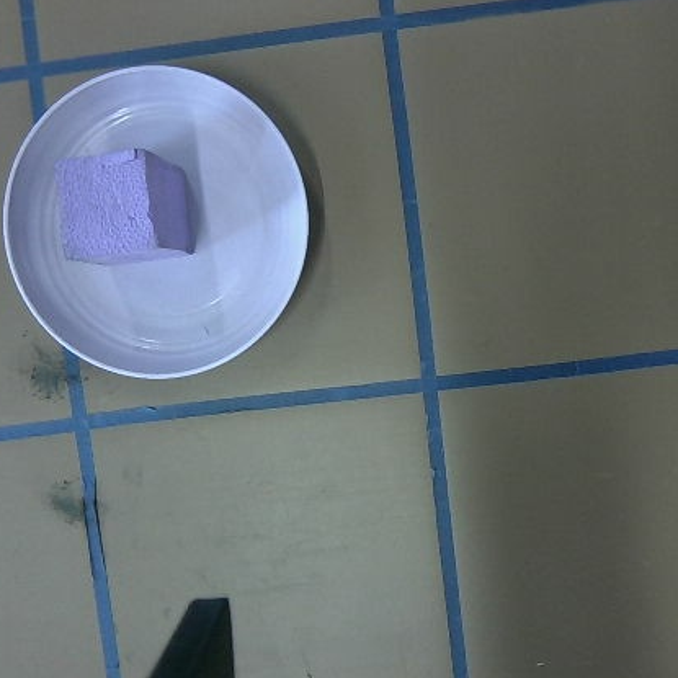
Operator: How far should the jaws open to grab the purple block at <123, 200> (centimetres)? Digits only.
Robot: 8
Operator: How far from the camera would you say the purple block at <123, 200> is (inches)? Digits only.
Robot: 17
